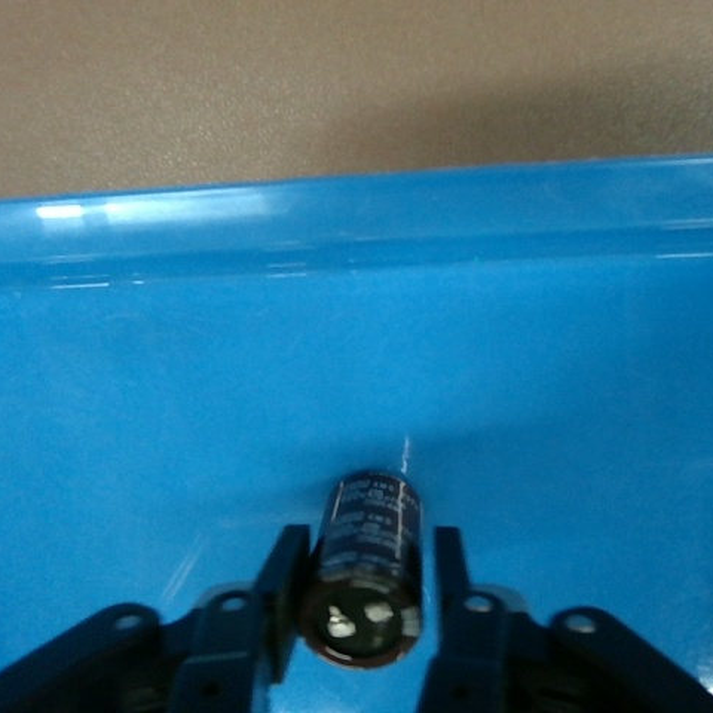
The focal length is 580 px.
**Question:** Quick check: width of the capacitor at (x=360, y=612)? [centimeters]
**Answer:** 2.5 cm.

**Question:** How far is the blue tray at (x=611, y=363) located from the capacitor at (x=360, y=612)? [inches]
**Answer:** 3.6 in.

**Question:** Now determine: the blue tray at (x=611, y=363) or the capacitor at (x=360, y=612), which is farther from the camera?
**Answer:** The blue tray.

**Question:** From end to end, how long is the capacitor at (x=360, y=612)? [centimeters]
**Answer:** 5.1 cm.

